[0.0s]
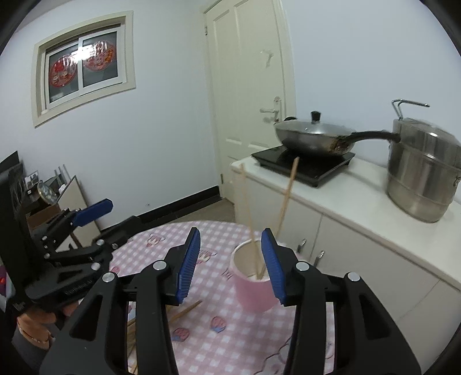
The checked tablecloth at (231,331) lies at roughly 21.6 centimetres from the camera.
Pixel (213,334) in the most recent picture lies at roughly 21.3 centimetres from the camera.
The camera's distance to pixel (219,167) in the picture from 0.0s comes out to 181.8 centimetres.
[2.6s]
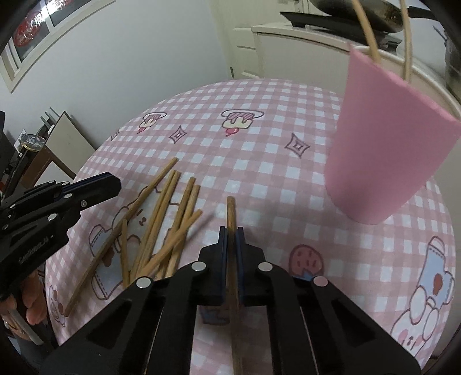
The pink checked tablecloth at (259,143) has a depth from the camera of 17.3 centimetres.
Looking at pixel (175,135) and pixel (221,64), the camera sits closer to pixel (175,135).
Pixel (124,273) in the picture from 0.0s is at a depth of 32.6 centimetres.
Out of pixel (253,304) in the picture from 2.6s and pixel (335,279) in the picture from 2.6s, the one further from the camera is pixel (335,279) in the picture from 2.6s.
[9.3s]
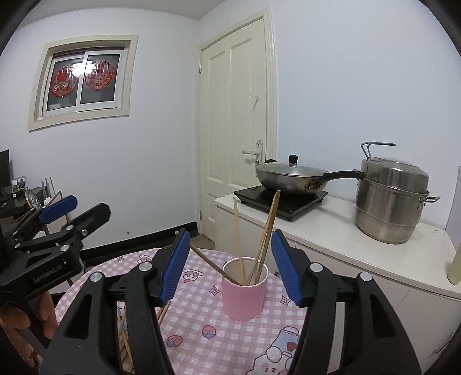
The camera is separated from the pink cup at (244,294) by 24.7 centimetres.
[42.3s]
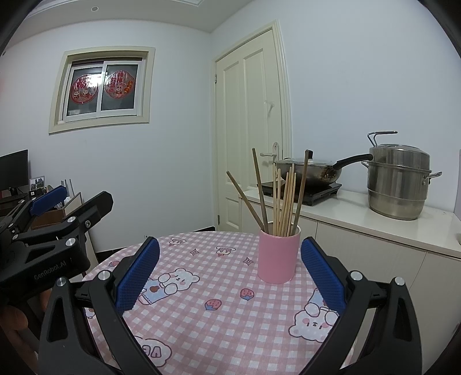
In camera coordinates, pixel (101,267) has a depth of 31.7 centimetres.
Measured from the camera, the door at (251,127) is 136.7 centimetres away.
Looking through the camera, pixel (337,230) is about 44.4 centimetres away.
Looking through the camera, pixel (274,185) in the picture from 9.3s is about 64.7 centimetres away.
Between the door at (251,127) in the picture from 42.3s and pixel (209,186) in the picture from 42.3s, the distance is 82.4 centimetres.
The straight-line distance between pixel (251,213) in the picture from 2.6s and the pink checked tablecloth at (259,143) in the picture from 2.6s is 7.5 centimetres.
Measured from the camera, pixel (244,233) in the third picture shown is 63.0 centimetres away.
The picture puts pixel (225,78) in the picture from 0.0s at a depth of 125.1 centimetres.
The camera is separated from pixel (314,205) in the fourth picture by 58.7 centimetres.
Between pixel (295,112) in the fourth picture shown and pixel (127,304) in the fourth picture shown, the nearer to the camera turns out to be pixel (127,304) in the fourth picture shown.
